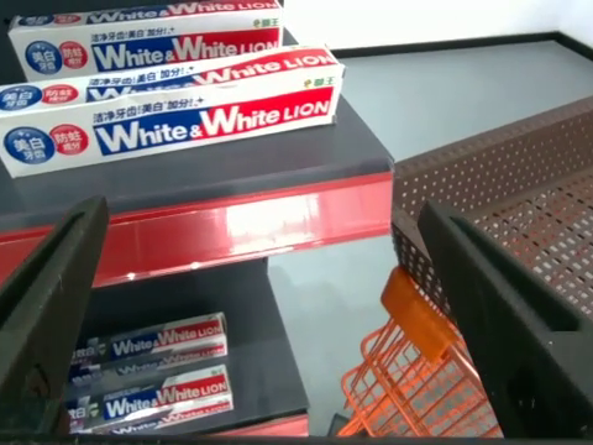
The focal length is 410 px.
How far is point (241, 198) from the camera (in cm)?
24.7
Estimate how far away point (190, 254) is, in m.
0.252
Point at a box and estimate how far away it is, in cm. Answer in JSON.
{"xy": [71, 45], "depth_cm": 31.5}
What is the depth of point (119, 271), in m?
0.246
